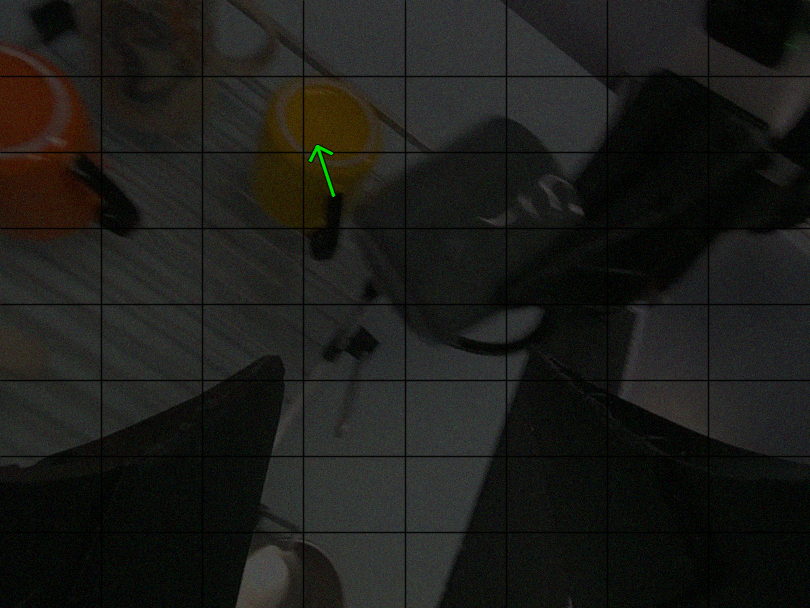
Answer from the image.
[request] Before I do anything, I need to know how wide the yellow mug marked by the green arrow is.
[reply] 77 millimeters
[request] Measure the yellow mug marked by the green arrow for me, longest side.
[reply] 112 millimeters
